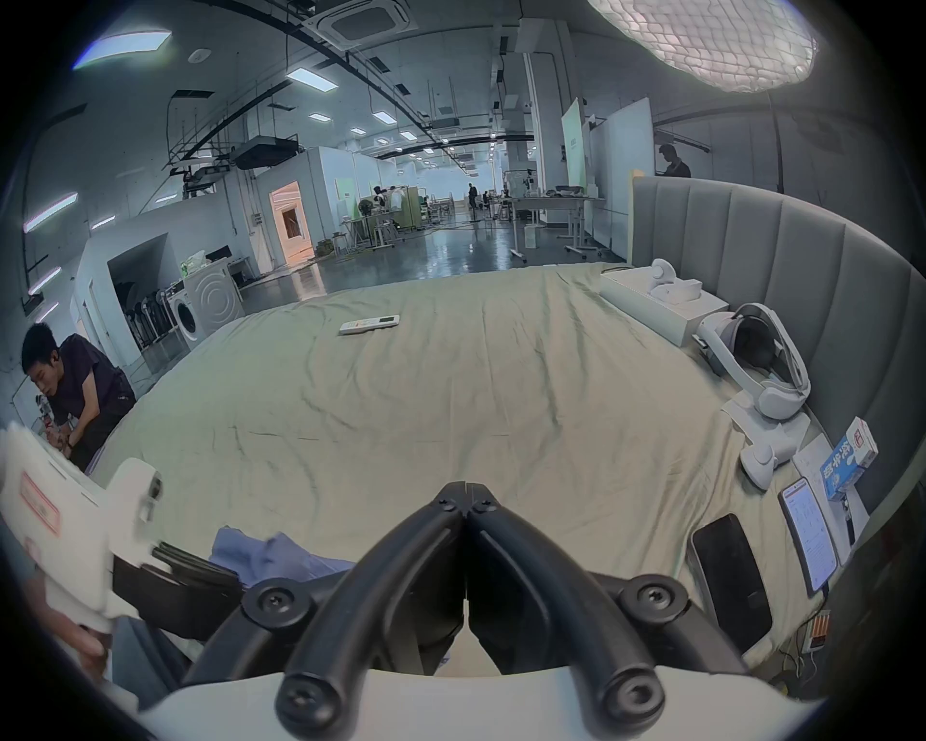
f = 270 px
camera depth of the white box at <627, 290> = 552mm.
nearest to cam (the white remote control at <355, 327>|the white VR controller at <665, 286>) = The white VR controller.
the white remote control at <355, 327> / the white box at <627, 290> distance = 672mm.
